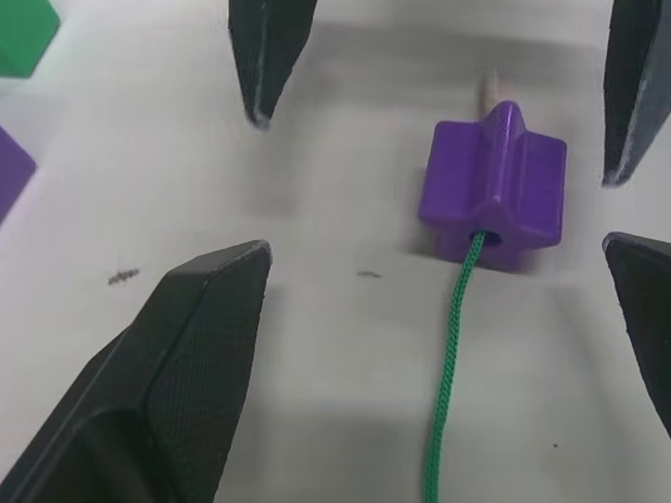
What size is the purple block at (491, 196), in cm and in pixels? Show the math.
Real span ≈ 4.0 cm
Endpoints: (488, 268), (496, 105)
Span in pixels = √((496 − 488)² + (268 − 105)²) = 163 px
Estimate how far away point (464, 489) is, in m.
0.099
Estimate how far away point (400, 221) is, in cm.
13.3
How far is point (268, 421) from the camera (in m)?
0.105
